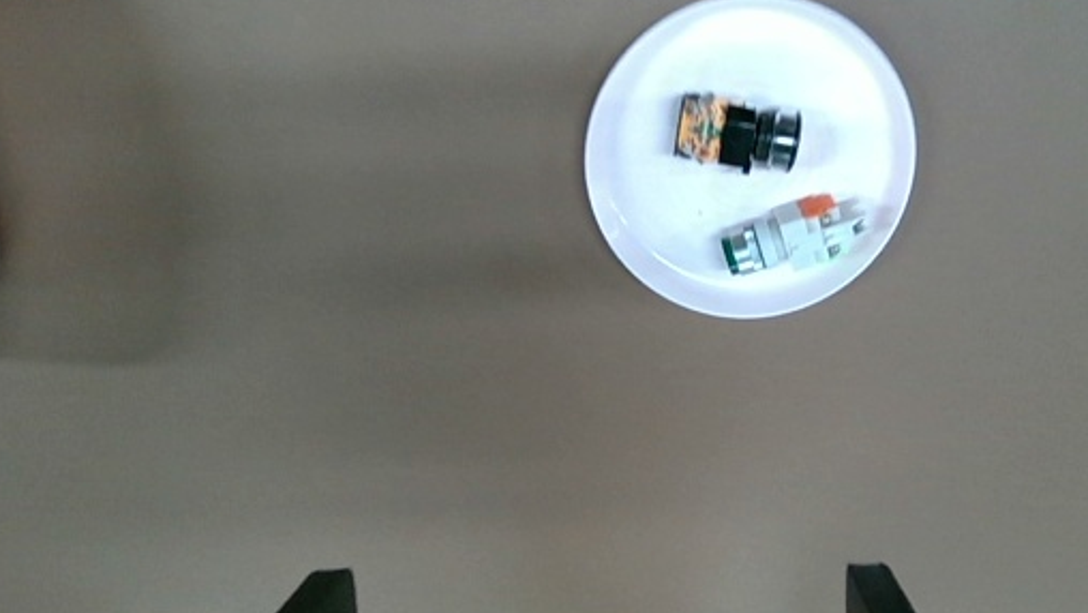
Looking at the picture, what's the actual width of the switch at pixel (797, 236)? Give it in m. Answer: It's about 0.038 m across.
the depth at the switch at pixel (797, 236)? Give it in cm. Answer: Somewhere near 46.3 cm.
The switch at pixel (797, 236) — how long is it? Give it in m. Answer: It measures roughly 0.087 m.
